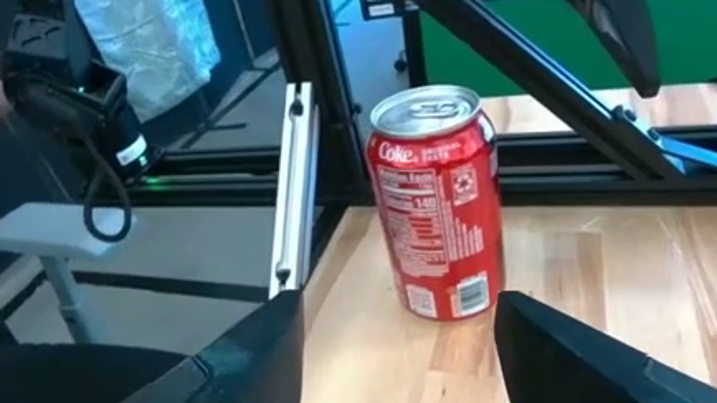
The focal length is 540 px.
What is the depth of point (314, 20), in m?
0.344
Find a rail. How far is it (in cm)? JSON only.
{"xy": [291, 182], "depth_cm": 37.1}
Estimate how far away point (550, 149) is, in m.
0.408
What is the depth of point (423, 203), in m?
0.258
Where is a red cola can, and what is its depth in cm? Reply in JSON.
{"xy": [438, 205], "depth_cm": 25.7}
